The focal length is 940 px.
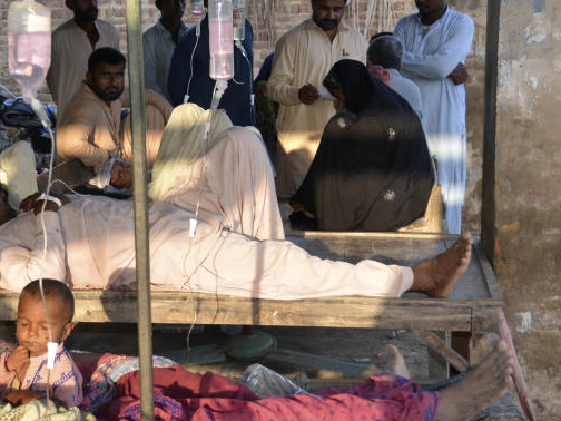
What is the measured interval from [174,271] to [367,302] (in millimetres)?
827

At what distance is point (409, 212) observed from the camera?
16.9 feet

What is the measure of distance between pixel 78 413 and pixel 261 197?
177 centimetres

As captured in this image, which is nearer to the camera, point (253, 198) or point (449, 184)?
point (253, 198)

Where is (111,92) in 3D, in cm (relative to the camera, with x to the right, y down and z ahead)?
(-95, -67, 531)

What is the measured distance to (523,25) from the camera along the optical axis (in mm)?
4234

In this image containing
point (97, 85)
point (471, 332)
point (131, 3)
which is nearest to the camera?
point (131, 3)

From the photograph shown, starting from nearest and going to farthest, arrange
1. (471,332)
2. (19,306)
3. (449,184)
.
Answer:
(19,306) → (471,332) → (449,184)

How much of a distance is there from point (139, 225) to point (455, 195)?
4628mm

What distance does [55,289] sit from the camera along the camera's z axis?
3110mm

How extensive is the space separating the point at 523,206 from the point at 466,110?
11.2ft

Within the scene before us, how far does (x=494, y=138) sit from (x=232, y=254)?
132 cm

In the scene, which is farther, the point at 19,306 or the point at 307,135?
the point at 307,135

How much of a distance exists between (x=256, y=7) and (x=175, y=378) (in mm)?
9553

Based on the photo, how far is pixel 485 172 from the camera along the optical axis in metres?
4.60

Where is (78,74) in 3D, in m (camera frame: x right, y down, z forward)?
(-1.42, -0.96, 6.57)

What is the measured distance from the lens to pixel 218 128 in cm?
476

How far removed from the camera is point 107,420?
3138 millimetres

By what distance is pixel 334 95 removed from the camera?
5192 mm

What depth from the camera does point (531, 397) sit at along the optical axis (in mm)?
4500

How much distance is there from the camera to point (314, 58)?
6.12 meters

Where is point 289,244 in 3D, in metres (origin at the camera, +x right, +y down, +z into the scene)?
(0.04, 0.15, 4.08)

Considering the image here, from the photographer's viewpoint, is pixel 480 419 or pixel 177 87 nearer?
pixel 480 419
